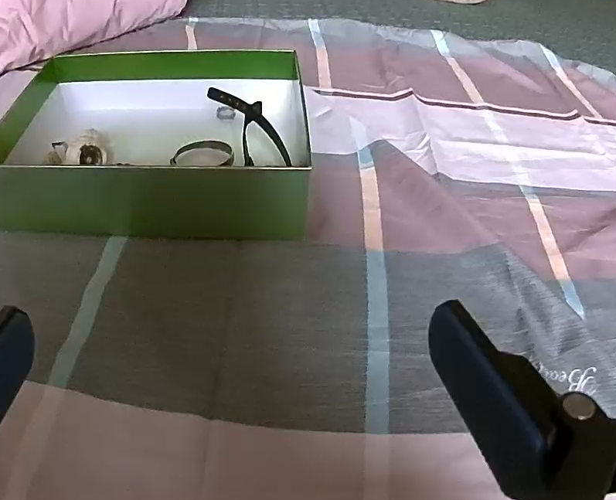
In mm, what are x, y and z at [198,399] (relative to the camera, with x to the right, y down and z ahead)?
(-65, 96, 283)

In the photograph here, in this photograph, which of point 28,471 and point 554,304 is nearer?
point 28,471

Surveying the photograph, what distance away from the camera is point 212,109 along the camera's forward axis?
1.645 feet

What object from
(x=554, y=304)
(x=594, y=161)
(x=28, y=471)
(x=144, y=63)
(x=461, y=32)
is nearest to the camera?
(x=28, y=471)

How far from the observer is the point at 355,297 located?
34.9cm

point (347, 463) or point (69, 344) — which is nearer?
point (347, 463)

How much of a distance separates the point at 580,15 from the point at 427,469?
1121 mm

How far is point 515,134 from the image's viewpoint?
0.519 metres

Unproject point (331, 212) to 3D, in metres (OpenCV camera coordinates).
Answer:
(0.020, -0.031, 0.407)

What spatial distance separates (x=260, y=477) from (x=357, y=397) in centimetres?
8.0

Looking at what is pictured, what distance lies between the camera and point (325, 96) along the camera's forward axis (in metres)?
0.534

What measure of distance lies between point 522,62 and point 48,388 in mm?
741

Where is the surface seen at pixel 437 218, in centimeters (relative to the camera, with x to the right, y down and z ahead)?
(11.1, -2.4, 39.6)

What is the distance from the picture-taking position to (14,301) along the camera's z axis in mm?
310

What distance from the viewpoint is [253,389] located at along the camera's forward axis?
293mm

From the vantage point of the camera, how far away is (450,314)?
4.30 inches

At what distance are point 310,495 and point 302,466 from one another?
19 millimetres

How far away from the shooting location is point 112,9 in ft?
1.921

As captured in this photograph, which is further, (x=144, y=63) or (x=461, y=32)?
(x=461, y=32)

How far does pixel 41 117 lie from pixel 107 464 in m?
0.356

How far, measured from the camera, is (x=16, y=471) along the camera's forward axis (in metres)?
0.228

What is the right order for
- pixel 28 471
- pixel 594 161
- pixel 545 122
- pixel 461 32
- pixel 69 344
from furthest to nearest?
pixel 461 32, pixel 545 122, pixel 594 161, pixel 69 344, pixel 28 471

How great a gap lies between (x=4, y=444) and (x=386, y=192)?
1.194ft
